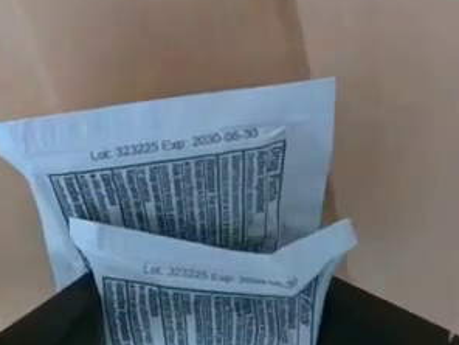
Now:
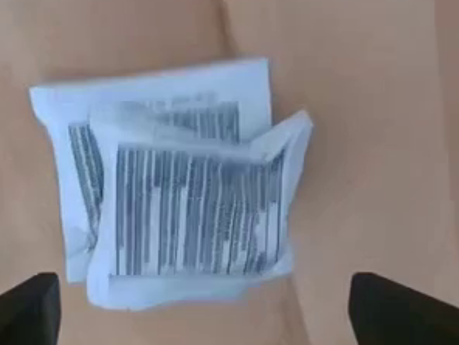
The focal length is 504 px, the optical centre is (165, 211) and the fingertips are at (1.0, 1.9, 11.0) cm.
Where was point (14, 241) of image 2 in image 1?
[0, 257]
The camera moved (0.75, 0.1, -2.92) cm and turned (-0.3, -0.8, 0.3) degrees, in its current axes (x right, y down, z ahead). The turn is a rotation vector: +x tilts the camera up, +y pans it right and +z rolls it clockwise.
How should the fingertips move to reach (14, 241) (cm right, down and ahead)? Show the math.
Match in image 1: (0, 257)
Lens distortion: small
Corrected for the turn = (0, 257) rotated by (0.3, 0.8, -0.3) degrees = (8, 255)
Shift in y = 255 − 241 = 14 px
Pixels from centre = 255 − 211 = 44 px
Depth = (focal length × move down − pixels from centre × move ahead) ÷ shift = (504 × 0.1 − 44 × (-2.92)) ÷ 14 = (50.4 − (-128.48)) ÷ 14 = 178.88 ÷ 14 = 12.8 cm
Right of the camera = (x − centre x) × depth ÷ focal length = (14 − 165) × 12.8 ÷ 504 = -3.8 cm
Down from the camera = (y − centre y) × depth ÷ focal length = (241 − 211) × 12.8 ÷ 504 = 0.8 cm
From the fingertips = (right, down, depth) − fingertips = (-3.8, 0.8, 12.8) − (1.0, 1.9, 11.0) = (-4.8, -1.1, 1.8) cm
Is that point where the fingertips would close? no
